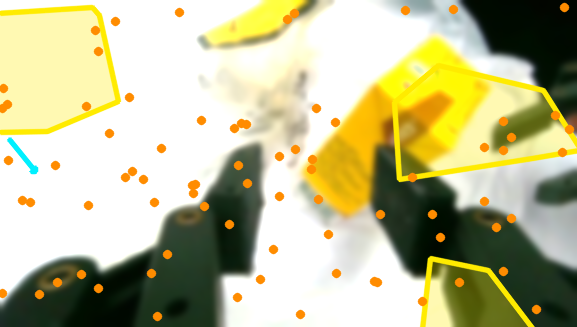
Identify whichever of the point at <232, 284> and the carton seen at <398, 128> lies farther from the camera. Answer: the point at <232, 284>
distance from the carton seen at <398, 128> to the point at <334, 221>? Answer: 9.0 centimetres
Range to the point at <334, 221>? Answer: 19.4 centimetres
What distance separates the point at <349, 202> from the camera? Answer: 17.2 centimetres
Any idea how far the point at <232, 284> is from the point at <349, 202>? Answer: 8.1 centimetres
